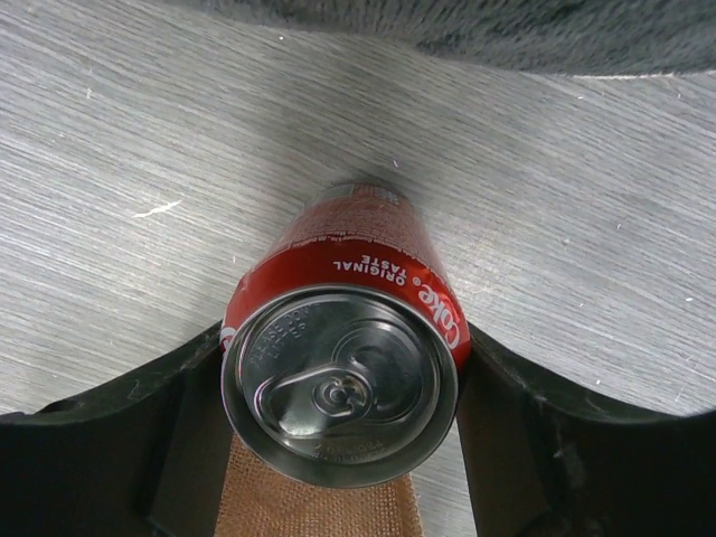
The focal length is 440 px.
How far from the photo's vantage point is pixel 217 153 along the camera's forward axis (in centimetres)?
19.5

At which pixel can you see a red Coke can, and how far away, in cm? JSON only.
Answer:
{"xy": [341, 375], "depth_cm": 10.2}

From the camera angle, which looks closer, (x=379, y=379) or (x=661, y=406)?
(x=379, y=379)

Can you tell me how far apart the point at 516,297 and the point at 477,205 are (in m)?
0.050

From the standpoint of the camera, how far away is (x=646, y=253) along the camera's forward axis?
20.0 centimetres

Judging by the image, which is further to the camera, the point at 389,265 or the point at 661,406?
the point at 661,406

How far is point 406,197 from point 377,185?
0.046 ft

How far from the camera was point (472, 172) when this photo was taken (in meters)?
0.192

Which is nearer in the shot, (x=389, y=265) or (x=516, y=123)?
(x=389, y=265)

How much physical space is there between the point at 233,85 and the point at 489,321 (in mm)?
160

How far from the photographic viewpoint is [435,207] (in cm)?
19.8

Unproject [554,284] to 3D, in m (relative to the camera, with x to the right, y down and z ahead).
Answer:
(0.096, 0.005, 0.208)

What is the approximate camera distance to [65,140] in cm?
19.6

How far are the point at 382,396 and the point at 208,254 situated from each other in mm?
137

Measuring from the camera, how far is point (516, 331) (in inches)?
8.57

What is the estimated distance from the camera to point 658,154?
7.30 inches

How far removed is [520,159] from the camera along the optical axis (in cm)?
18.9

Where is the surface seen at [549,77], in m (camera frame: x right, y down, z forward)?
(0.081, -0.080, 0.177)
